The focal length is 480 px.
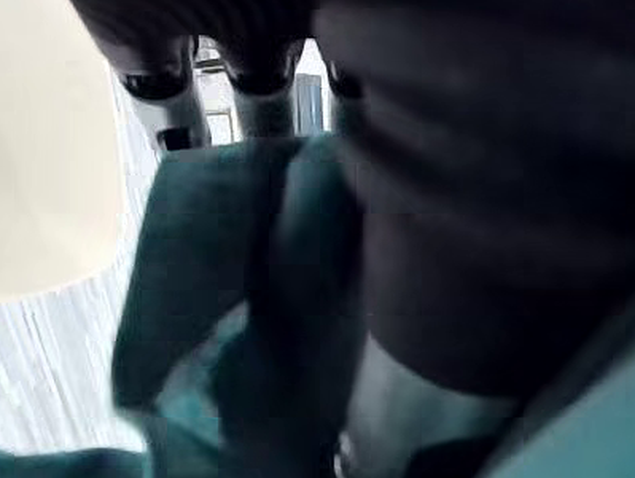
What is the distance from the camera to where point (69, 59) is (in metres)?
0.409

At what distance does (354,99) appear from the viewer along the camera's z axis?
0.065 meters

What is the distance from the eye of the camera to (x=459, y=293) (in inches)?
2.48

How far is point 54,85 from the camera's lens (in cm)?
40.6

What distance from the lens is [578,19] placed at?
4.7cm

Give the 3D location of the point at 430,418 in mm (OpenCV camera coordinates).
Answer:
(18, 28, 72)

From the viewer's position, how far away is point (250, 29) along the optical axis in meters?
0.078

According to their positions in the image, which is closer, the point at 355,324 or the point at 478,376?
the point at 478,376

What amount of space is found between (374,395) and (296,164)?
0.161 feet

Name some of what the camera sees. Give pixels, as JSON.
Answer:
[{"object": "cloth", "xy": [209, 306]}]

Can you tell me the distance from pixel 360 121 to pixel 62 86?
417 mm

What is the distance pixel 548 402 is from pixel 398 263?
2.9 cm

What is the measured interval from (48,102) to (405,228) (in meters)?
0.423

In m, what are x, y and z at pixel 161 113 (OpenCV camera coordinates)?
(-0.034, -0.026, 0.109)

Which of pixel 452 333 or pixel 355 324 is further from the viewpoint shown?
pixel 355 324

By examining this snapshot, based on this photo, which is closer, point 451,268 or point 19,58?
point 451,268

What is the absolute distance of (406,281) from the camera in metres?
0.066

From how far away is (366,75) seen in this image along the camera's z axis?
0.058m
